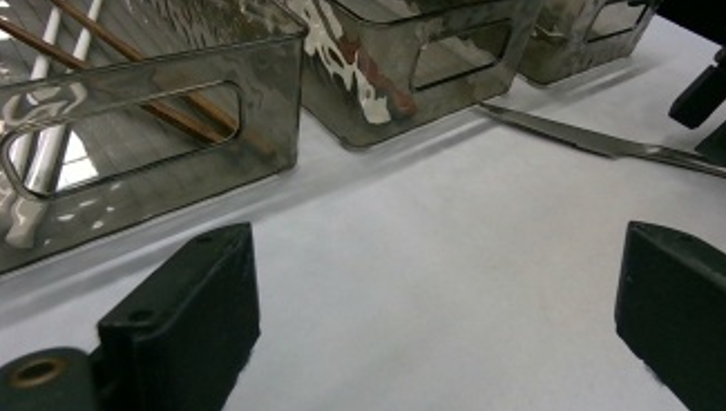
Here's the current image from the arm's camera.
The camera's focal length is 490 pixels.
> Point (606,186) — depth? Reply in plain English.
0.287 m, roughly.
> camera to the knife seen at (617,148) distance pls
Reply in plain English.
The knife seen at (617,148) sits about 0.308 m away.
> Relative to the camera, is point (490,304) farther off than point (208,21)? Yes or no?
No.
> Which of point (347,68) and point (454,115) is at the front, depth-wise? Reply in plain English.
Point (347,68).
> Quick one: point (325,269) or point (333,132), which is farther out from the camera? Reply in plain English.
The farther one is point (333,132).
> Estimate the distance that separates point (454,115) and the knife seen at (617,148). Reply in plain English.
Estimated: 0.110 m.
